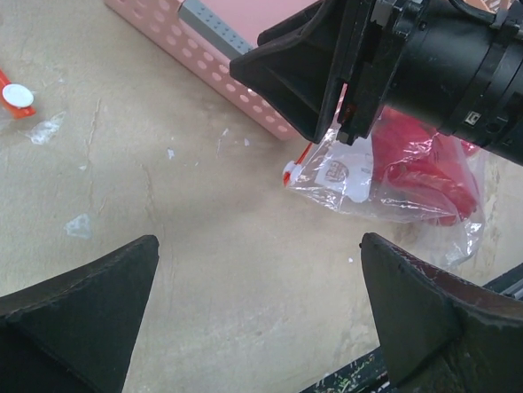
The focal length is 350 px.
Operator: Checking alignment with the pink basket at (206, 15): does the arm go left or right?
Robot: left
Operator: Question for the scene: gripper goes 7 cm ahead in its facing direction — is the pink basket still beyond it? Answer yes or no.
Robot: Yes
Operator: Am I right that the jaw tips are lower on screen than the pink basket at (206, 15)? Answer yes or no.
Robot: Yes
